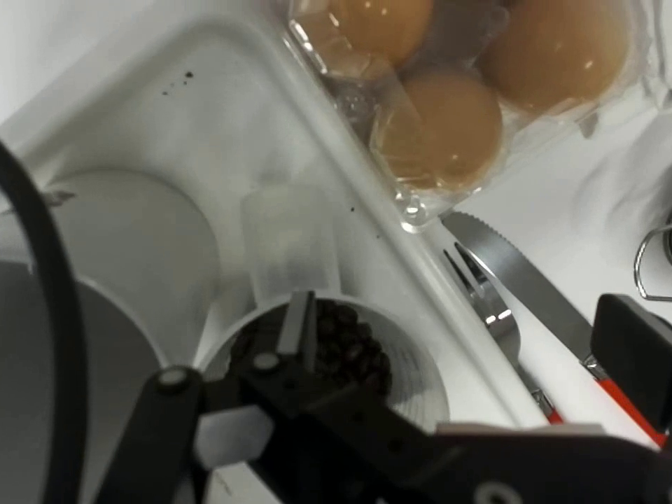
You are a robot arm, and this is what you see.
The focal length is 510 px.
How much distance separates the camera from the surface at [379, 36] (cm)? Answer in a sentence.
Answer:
It's 14.9 cm away.
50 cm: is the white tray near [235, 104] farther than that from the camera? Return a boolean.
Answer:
False
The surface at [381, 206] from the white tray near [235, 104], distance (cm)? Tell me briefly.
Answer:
Roughly 7.0 cm in a straight line.
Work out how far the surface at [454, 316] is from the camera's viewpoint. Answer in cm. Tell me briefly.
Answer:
Looks like 22.2 cm.
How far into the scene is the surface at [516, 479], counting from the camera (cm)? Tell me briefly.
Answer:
Maybe 8.0 cm.
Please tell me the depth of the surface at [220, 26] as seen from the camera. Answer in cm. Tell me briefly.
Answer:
17.9 cm from the camera.
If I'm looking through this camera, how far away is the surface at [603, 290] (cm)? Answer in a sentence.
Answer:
It's roughly 25.2 cm from the lens.
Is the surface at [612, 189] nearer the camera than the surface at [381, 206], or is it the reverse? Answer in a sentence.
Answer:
The surface at [381, 206] sits closer.
